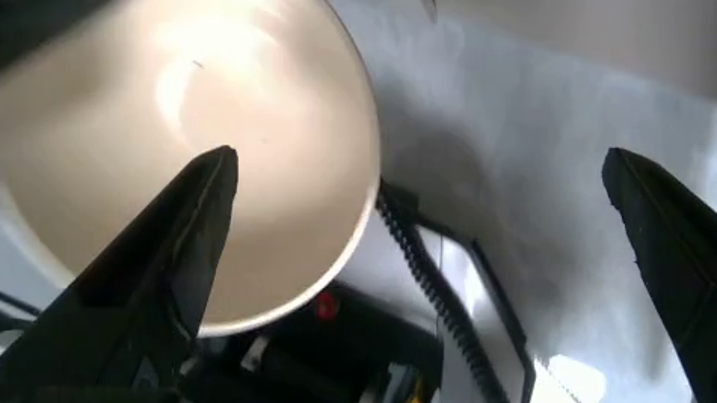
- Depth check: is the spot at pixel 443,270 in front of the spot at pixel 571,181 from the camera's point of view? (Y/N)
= Y
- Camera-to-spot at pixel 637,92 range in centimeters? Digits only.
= 61.0
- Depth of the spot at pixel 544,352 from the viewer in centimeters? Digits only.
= 68.9
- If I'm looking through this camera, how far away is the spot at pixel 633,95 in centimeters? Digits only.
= 61.3
